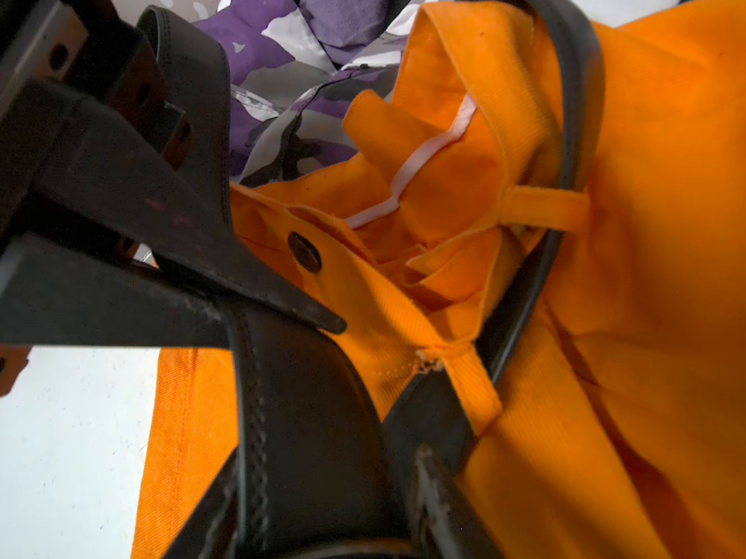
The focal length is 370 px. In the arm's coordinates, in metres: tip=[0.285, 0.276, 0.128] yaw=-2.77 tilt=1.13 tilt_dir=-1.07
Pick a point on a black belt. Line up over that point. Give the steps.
Black belt: pixel (298, 413)
Going straight down, the gripper lands at: (334, 464)
Gap right in the picture ≈ 0.000 m
Gap up in the picture ≈ 0.004 m
Picture right, in the arm's axes = (cos(yaw), sin(yaw)) = (cos(-2.77), sin(-2.77)) = (-0.932, -0.363)
Picture up, in the arm's axes = (-sin(yaw), cos(yaw)) = (0.363, -0.932)
Move = gap right × picture right + gap up × picture up = 0.000 × (-0.932, -0.363) + 0.004 × (0.363, -0.932) = (0.001, -0.004) m
Goal = tip + move = (0.285, 0.276) + (0.001, -0.004) = (0.286, 0.272) m
Length of the move = √(0.001² + (-0.004)²) = 0.004 m
Lined up to begin with (within 0.02 m)? 0.004 < 0.02, so yes
